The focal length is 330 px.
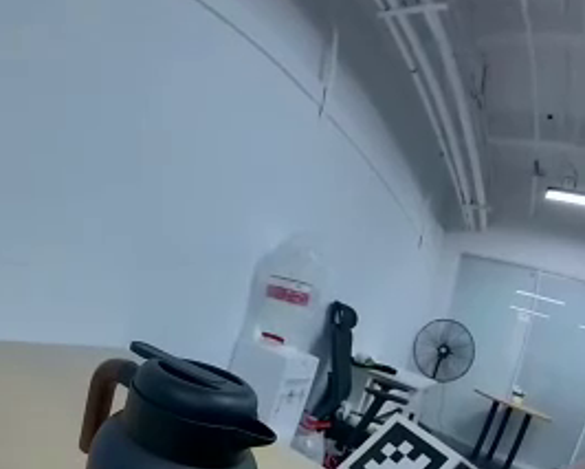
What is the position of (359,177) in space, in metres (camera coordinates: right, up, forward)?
(0.442, 0.375, 2.417)

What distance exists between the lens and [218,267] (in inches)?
56.20

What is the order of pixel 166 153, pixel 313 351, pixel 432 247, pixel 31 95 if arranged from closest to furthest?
pixel 31 95 < pixel 166 153 < pixel 313 351 < pixel 432 247

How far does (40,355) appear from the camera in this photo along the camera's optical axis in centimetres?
68.3

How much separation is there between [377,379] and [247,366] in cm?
129.6

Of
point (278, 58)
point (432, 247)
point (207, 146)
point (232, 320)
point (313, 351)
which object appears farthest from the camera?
point (432, 247)

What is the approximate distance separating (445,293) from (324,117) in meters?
2.874

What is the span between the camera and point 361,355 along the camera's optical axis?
2674 millimetres

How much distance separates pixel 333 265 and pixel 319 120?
33.34 inches

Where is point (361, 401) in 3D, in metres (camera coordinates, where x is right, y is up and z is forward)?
(0.590, -1.190, 2.435)

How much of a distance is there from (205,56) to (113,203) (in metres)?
0.741

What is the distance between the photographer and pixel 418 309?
3762mm

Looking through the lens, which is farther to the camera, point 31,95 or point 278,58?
point 278,58

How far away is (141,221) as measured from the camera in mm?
1106

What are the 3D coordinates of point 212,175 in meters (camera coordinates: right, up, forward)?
(-0.308, 0.247, 1.375)

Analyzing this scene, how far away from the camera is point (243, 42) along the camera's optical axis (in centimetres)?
151.8

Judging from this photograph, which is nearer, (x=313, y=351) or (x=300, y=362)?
(x=300, y=362)

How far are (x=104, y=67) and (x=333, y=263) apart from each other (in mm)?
1654

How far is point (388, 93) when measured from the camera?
9.220 feet

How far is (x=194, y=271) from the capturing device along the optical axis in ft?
4.320

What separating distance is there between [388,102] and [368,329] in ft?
5.687

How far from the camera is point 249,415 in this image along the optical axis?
8.67 inches

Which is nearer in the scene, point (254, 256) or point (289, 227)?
point (254, 256)
